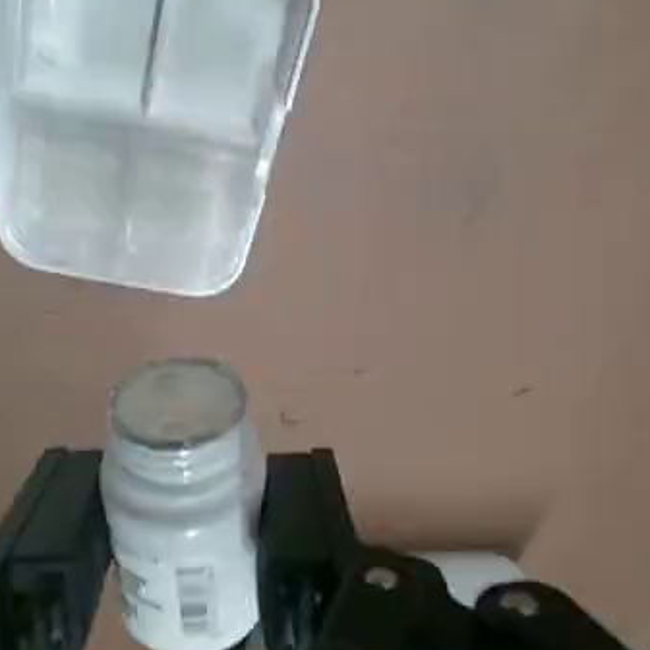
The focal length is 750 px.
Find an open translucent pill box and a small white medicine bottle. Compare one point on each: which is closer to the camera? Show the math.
Open translucent pill box: at (153, 97), depth ≈ 20.3 cm
Small white medicine bottle: at (177, 496), depth ≈ 11.5 cm
Compare the depths: 11.5 < 20.3
Closer: small white medicine bottle
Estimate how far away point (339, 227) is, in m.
0.257
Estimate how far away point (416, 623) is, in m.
0.093
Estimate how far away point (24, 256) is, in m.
0.228
